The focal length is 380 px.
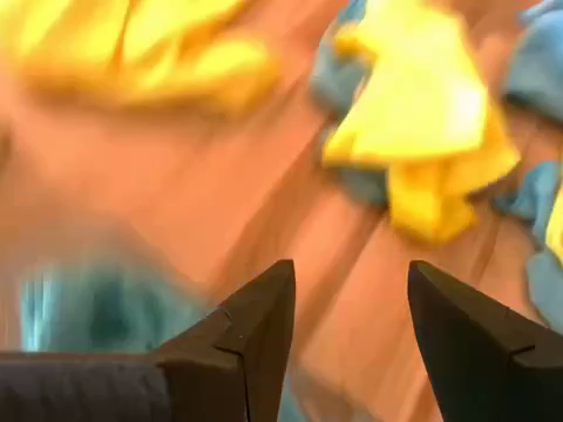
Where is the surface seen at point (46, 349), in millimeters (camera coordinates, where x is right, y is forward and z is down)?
(-144, 249, 86)

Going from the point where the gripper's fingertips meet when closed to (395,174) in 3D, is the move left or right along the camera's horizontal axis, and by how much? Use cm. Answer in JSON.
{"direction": "right", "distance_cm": 6.8}

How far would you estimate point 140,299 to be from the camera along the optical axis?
267 mm

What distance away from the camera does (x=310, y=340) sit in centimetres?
27.1

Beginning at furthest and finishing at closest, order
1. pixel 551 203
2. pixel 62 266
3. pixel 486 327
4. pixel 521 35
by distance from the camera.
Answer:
pixel 521 35
pixel 551 203
pixel 62 266
pixel 486 327

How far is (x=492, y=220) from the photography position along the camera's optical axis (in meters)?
0.32

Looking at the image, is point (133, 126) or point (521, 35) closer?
point (133, 126)

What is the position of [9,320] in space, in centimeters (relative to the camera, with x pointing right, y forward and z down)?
(-16.9, 25.5, 6.9)

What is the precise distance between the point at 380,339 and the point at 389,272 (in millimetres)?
52

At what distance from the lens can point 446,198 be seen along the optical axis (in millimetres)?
297

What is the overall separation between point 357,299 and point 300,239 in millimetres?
63

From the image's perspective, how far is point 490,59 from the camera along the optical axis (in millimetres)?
393

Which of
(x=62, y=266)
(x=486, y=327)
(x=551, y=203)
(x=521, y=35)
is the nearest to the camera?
(x=486, y=327)

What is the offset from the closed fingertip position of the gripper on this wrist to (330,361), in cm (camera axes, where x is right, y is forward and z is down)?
(1.3, 16.0, 8.8)

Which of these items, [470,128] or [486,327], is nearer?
[486,327]

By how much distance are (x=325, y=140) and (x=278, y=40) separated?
0.11 metres

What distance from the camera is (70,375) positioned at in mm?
37

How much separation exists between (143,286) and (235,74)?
0.18 m

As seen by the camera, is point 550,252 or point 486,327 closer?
point 486,327

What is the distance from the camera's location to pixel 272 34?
36.0 centimetres

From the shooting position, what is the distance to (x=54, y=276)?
266 millimetres

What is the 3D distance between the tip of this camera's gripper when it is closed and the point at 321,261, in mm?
185

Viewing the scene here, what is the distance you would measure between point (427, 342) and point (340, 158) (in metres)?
0.22

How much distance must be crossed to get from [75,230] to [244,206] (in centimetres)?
11.7

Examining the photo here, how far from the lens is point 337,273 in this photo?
0.951 feet

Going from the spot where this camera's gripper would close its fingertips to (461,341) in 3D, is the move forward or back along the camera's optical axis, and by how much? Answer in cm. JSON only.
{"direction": "back", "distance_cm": 3.8}

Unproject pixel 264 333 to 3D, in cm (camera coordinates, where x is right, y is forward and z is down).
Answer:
(-0.3, 7.1, 2.3)
